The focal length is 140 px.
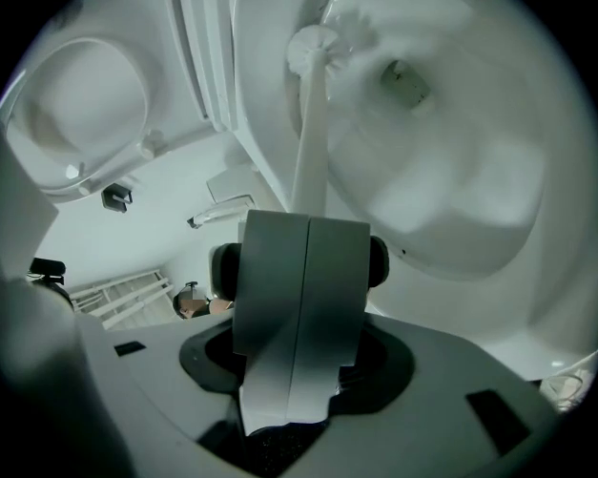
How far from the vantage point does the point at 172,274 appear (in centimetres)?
221.7

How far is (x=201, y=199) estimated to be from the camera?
122.3 cm

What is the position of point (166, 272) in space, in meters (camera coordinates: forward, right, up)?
(2.180, -2.567, -0.655)

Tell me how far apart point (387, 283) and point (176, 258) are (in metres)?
3.096

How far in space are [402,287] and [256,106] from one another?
34.9 centimetres

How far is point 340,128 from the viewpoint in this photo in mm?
229

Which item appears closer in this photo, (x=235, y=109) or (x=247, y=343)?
(x=247, y=343)

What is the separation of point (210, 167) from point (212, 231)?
1662mm

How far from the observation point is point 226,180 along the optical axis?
84.1cm

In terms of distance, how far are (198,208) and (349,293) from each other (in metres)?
1.701

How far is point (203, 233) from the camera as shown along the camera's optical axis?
2.129 metres

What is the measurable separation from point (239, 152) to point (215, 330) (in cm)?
116.2

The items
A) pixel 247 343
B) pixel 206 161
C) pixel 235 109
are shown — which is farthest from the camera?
pixel 206 161

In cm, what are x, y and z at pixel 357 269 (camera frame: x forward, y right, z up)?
(7.4, 3.1, -1.7)

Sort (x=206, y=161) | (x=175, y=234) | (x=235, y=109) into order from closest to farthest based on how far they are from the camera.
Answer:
(x=235, y=109)
(x=206, y=161)
(x=175, y=234)

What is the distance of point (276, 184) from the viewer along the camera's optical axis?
23.4cm

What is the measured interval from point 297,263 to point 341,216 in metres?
0.172

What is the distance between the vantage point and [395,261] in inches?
7.26

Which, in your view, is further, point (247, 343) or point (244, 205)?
point (244, 205)

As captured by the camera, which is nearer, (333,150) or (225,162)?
(333,150)

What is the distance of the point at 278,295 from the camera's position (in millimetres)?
72

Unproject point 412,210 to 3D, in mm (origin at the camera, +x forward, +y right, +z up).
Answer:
(209, 195, 49)

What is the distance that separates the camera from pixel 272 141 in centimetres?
21.9
